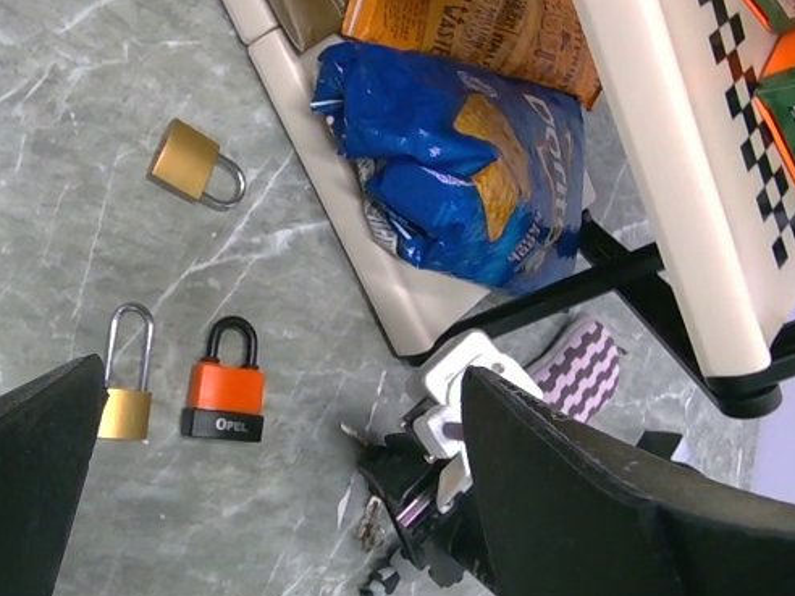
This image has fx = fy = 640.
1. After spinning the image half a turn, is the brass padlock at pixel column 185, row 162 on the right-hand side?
yes
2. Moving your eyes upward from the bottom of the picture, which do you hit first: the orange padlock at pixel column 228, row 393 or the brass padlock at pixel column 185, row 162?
the orange padlock
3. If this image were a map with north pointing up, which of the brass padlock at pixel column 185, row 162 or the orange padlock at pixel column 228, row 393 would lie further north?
the brass padlock
